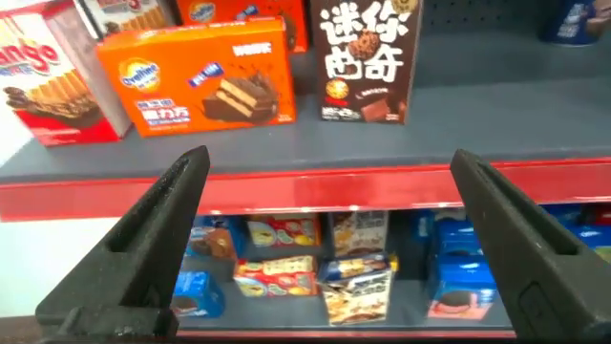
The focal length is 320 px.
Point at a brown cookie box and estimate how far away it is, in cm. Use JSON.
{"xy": [368, 58], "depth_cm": 28.2}
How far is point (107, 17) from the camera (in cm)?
43.2
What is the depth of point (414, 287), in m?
0.61
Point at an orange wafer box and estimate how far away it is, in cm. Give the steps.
Pixel: (196, 74)
Endpoints: (113, 87), (290, 68)
Span in the image = √((290 - 113)² + (87 - 68)²) = 178 px
Physical span ≈ 17.5 cm
Depth = focal length × physical span / span in the image = 320 × 17.5 / 178 = 31.5 cm
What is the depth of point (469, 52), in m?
0.43
